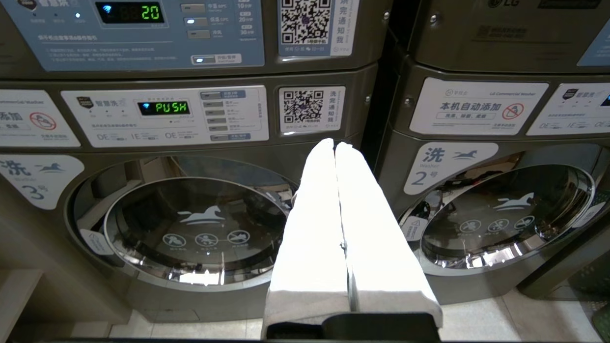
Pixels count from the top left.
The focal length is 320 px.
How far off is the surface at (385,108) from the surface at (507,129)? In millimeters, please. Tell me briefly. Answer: approx 211 millimeters
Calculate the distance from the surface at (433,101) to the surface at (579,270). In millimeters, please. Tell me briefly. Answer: About 1001 millimeters, straight-line.
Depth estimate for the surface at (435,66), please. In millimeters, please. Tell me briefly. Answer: Roughly 474 millimeters.
